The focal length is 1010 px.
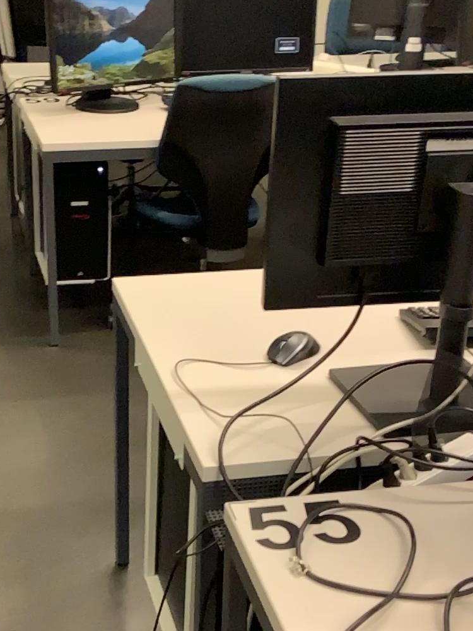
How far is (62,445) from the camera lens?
290 cm

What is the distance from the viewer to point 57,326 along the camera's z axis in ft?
12.1

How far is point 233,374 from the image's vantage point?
67.2 inches

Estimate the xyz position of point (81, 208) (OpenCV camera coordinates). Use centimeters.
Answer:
(-56, -39, 364)

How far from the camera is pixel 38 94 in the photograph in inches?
154

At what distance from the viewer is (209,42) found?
13.0 feet

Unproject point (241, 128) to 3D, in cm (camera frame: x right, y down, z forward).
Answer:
(2, -59, 324)

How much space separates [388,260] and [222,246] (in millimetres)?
1848

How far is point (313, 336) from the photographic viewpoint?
6.07ft

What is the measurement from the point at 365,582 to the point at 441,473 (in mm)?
310

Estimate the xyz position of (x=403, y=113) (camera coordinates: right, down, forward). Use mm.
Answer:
(239, -290, 1492)

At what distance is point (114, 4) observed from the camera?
3.73 m

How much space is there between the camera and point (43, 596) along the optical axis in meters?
2.26

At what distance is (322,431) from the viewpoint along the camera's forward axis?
5.05ft
